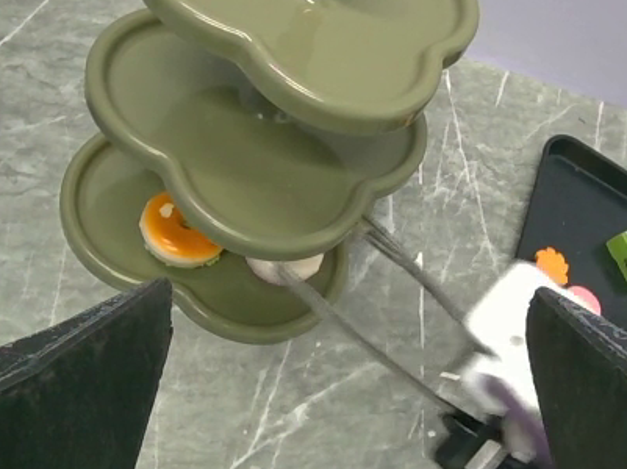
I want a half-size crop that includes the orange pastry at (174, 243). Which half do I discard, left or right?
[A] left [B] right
[B]
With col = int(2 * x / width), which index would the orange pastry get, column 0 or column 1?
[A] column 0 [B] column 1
[A]
